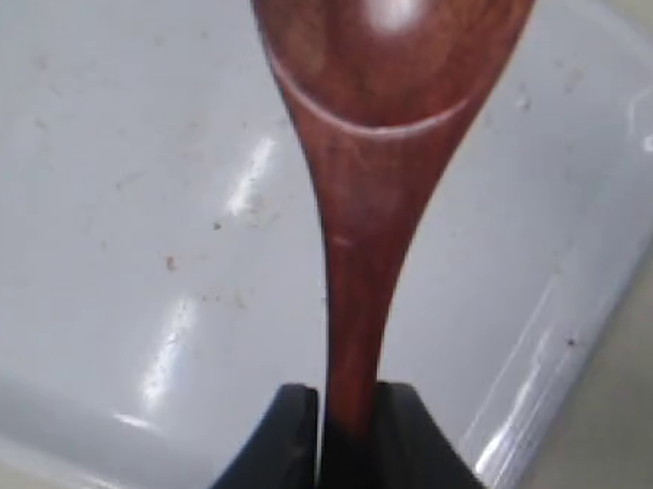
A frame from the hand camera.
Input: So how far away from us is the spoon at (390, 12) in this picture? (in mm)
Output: 88
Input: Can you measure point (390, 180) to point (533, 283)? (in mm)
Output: 150
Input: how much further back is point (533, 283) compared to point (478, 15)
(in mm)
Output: 140
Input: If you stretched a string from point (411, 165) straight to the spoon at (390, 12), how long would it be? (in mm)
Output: 19
